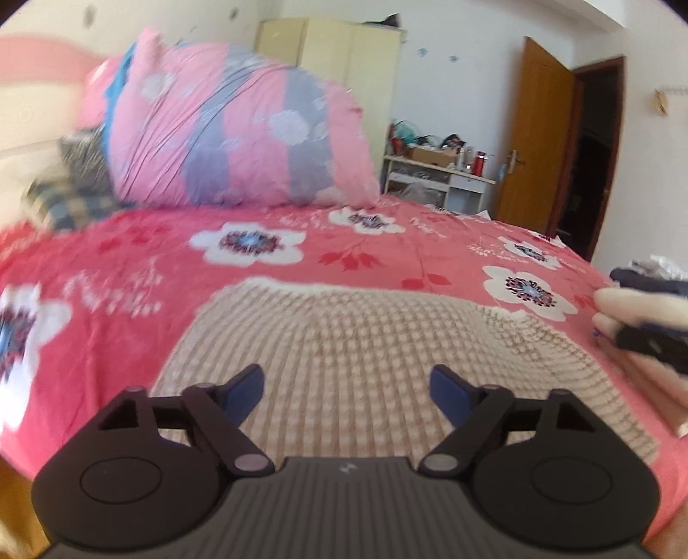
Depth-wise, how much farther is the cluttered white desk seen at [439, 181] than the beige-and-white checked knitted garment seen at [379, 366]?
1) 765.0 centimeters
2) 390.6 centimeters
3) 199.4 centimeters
3)
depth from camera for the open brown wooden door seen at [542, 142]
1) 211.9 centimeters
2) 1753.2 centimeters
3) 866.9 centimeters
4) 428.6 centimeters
1)
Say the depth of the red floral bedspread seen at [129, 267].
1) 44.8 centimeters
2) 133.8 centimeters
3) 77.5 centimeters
1)
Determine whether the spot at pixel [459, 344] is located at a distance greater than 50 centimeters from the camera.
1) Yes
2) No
2)
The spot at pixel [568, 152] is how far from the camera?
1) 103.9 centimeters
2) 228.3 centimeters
2)
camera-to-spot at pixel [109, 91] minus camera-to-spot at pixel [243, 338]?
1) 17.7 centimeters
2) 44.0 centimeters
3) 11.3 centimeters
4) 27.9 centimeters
4)
